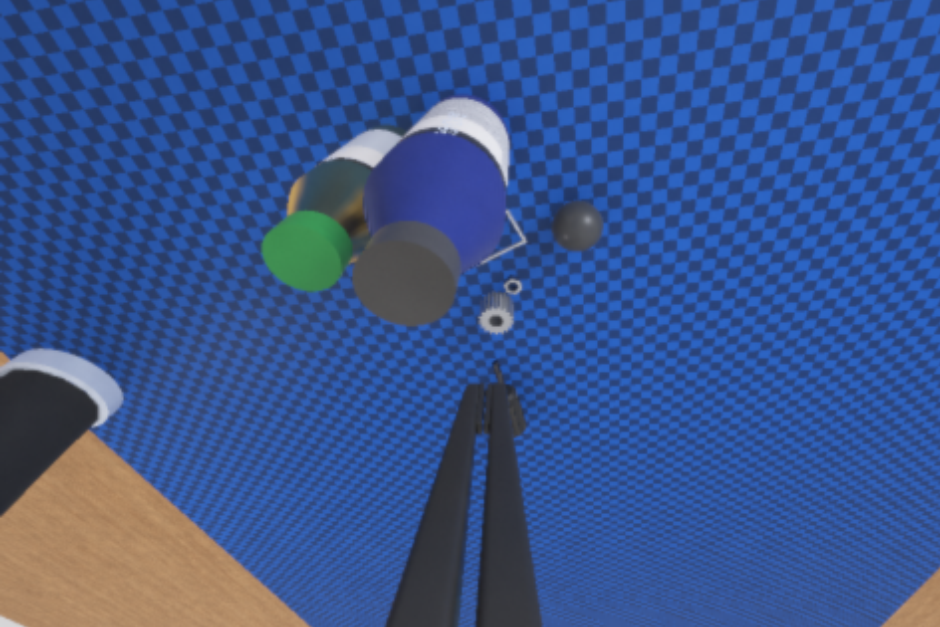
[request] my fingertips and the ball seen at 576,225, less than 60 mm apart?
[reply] no
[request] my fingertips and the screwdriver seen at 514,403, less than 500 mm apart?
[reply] yes
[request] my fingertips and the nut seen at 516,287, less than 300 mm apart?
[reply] yes
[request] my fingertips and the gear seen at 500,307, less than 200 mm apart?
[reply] yes
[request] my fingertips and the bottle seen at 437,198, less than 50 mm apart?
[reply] no
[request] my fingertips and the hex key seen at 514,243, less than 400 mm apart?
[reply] yes
